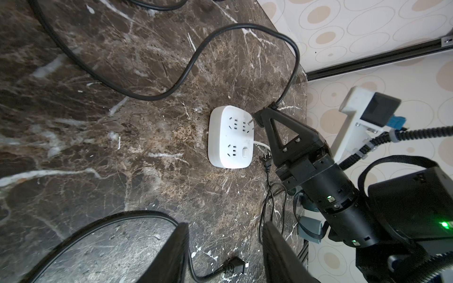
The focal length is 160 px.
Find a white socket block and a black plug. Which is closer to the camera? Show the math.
White socket block: pixel (230, 138), depth ≈ 25.7 cm
Black plug: pixel (235, 266), depth ≈ 29.0 cm
Depths: 25.7 < 29.0
Closer: white socket block
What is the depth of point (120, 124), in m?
0.167
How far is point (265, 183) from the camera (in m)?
0.412
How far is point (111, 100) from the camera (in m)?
0.161
